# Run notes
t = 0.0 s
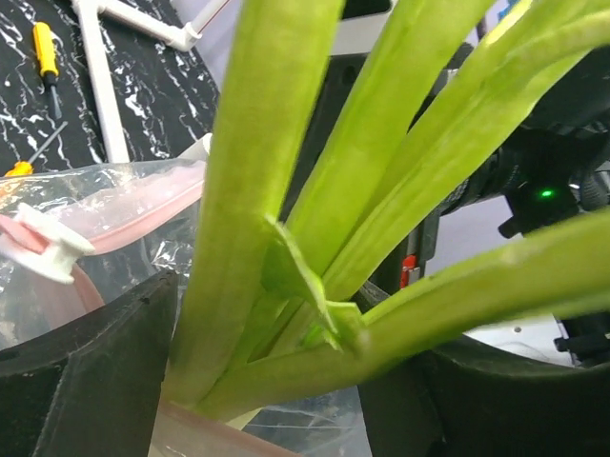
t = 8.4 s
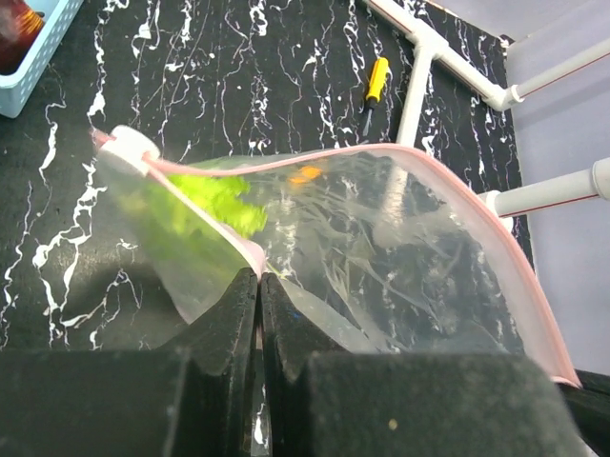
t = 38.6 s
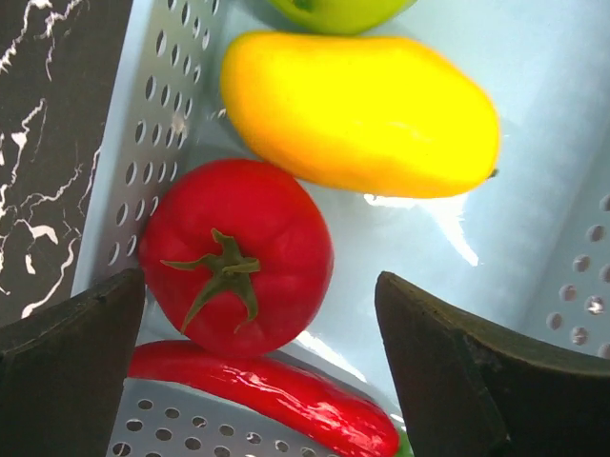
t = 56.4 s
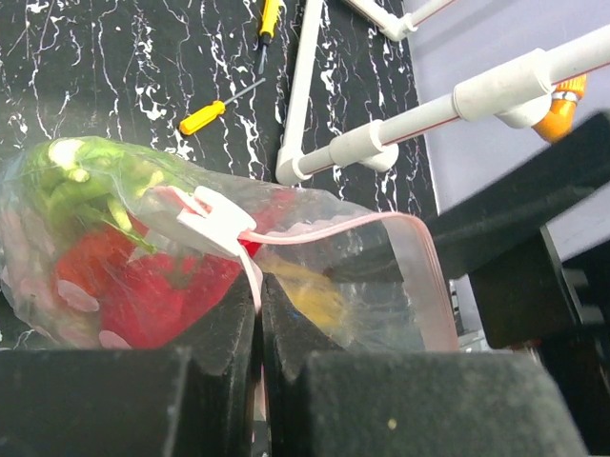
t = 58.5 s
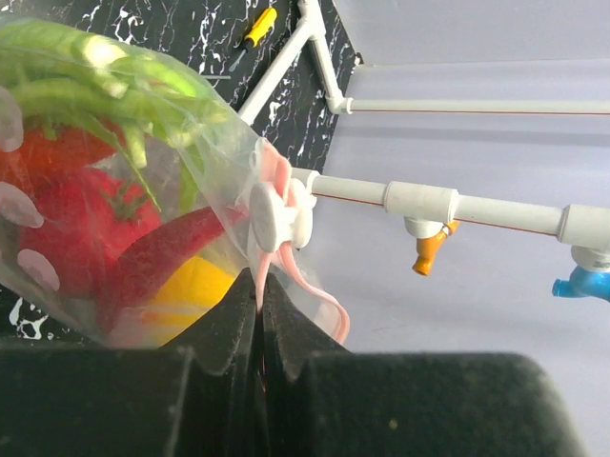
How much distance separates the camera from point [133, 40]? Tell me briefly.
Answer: Looks like 428mm.
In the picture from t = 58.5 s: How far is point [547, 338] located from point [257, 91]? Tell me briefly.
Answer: I'd say 605mm.
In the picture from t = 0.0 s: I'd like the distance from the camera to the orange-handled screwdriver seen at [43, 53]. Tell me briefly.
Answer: It's about 477mm away.
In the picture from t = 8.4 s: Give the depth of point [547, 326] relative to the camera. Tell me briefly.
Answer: It's 186mm away.
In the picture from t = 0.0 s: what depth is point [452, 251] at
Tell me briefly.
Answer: 746mm or so.
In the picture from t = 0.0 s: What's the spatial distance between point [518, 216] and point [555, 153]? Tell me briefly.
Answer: Looks like 39mm.
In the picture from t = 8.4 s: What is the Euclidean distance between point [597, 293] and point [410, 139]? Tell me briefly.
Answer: Approximately 417mm.
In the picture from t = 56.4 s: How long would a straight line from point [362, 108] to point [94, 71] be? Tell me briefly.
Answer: It's about 427mm.
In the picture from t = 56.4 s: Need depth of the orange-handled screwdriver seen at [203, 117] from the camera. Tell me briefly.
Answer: It's 482mm away.
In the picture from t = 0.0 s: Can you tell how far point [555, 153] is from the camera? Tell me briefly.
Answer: Point [555, 153] sits about 234mm away.
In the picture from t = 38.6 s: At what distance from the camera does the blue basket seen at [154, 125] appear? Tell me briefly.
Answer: Roughly 146mm.
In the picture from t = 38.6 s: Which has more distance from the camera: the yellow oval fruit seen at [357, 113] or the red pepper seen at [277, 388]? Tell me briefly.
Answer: The red pepper.
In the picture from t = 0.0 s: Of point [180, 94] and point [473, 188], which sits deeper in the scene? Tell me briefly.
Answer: Point [180, 94], it's more distant.
